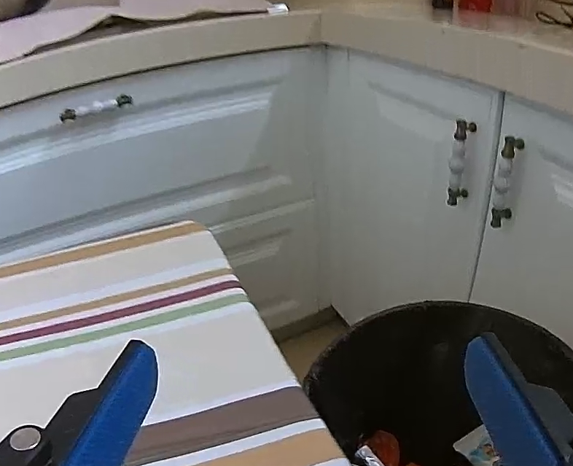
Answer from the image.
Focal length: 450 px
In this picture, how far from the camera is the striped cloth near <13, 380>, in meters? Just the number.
0.281
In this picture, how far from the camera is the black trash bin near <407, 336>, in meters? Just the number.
0.435
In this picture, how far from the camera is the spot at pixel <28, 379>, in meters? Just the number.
0.283
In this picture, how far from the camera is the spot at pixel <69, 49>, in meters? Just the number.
0.573
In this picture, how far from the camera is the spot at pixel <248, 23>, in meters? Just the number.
0.677
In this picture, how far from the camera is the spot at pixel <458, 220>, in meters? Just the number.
0.600
